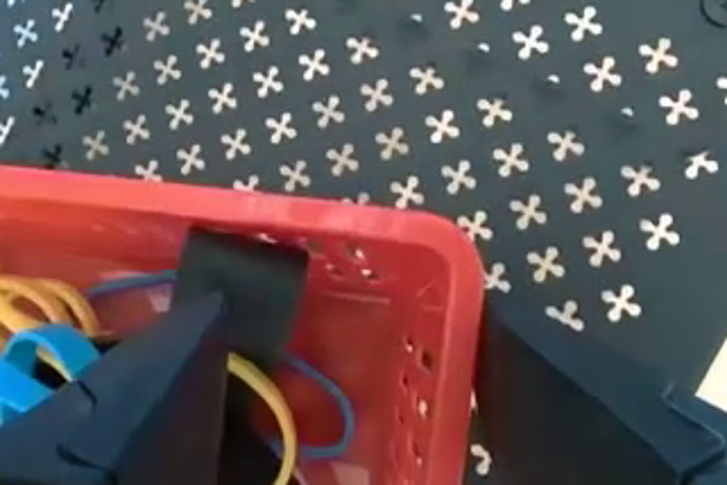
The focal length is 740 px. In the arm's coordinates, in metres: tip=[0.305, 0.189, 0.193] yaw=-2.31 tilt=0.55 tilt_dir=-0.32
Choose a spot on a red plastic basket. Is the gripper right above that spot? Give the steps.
Red plastic basket: at (1, 313)
Going straight down, the gripper lands at: (381, 318)
Gap right in the picture ≈ -0.074 m
Gap up in the picture ≈ 0.001 m
Picture right, in the arm's axes = (cos(yaw), sin(yaw)) = (cos(-2.31), sin(-2.31)) = (-0.674, -0.739)
Picture up, in the arm's axes = (-sin(yaw), cos(yaw)) = (0.739, -0.674)
Move = gap right × picture right + gap up × picture up = -0.074 × (-0.674, -0.739) + 0.001 × (0.739, -0.674) = (0.051, 0.054) m
Target = tip + move = (0.305, 0.189) + (0.051, 0.054) = (0.356, 0.243) m
Distance to move = √(0.051² + 0.054²) = 0.074 m
Lined up (within 0.02 m)? 0.074 ≥ 0.02, so no
